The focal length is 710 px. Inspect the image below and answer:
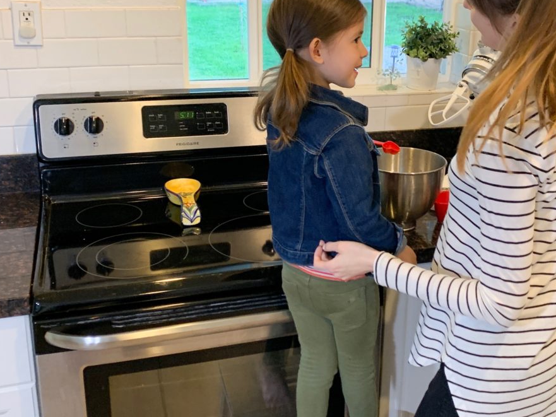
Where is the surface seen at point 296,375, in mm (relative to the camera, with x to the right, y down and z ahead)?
(44, 379, 1646)

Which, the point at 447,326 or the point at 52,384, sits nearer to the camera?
the point at 447,326

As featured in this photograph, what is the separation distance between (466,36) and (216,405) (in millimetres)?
1341

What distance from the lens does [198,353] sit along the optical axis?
1.53 meters

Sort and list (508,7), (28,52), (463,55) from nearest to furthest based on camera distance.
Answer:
(508,7)
(28,52)
(463,55)

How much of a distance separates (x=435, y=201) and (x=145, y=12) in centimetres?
91

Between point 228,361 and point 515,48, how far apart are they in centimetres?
94

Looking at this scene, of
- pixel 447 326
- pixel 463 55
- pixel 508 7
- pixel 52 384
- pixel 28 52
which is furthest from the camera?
pixel 463 55

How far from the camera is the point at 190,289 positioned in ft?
4.85

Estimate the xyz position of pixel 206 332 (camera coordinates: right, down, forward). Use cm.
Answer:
(-14, 25, 149)

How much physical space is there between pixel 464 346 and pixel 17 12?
1.35 meters

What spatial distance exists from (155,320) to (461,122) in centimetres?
118

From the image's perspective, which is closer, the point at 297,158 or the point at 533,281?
the point at 533,281

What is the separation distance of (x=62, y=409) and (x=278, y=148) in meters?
0.70

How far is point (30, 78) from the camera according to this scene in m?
1.87

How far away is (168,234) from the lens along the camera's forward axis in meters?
1.72

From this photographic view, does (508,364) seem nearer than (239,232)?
Yes

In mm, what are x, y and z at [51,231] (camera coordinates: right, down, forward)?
(-526, 51, 1724)

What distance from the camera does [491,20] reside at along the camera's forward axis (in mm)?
1011

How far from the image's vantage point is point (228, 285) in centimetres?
150

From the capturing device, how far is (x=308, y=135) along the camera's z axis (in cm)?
130

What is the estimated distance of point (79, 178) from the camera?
6.15 feet

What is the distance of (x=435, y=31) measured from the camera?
2073 mm
